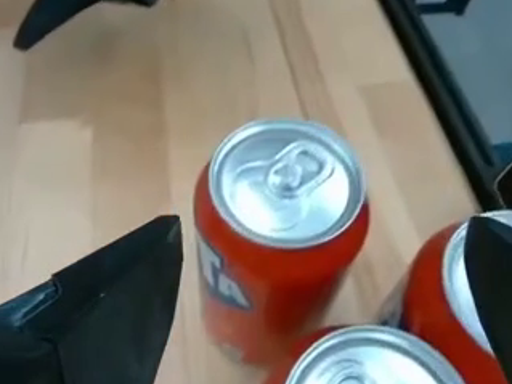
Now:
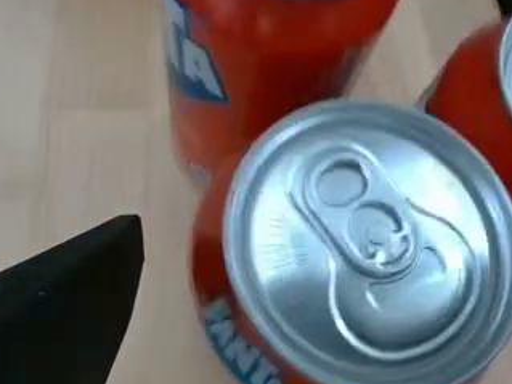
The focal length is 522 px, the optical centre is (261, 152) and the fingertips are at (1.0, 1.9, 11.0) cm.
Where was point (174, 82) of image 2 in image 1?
[208, 292]
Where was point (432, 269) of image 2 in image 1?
out of view
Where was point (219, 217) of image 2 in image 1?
out of view
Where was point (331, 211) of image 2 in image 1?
out of view
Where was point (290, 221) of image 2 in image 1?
out of view
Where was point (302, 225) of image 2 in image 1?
out of view
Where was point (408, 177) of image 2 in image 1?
[397, 383]
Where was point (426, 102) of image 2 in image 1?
[399, 297]
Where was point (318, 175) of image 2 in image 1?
out of view
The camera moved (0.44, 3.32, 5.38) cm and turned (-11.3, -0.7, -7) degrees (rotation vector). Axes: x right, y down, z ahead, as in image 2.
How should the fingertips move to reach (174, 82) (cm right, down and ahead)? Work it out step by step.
Match in image 1: (208, 292)
Lens distortion: small
Corrected for the turn = (208, 292) rotated by (11.3, 0.7, 7) degrees = (206, 179)
Disparity in y = 179 - 82 = 97 px
Pixels from centre = 179 - 152 = 27 px
Depth = (focal length * move down - pixels from centre * move ahead) / disparity = (522 * 3.32 - 27 * 5.38) / 97 = (1733.04 - 145.26) / 97 = 1587.78 / 97 = 16.4 cm
Right of the camera = (x - centre x) * depth / focal length = (174 - 261) * 16.4 / 522 = -2.7 cm
Down from the camera = (y - centre y) * depth / focal length = (82 - 152) * 16.4 / 522 = -2.2 cm
Offset = (right, down, depth) - fingertips = (-2.7, -2.2, 16.4) - (1.0, 1.9, 11.0) = (-3.7, -4.1, 5.4) cm
Between the fingers? no
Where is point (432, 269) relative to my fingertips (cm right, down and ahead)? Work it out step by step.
Match in image 1: out of view, so can't triangulate
Depth by eye ~ 9.0 cm
Right of the camera = (x - centre x) * depth / focal length = (432 - 261) * 9.0 / 522 = 2.9 cm
Down from the camera = (y - centre y) * depth / focal length = (269 - 152) * 9.0 / 522 = 2.0 cm
Offset = (right, down, depth) - fingertips = (2.9, 2.0, 9.0) - (1.0, 1.9, 11.0) = (1.9, 0.1, -2.0) cm
Between the fingers? yes
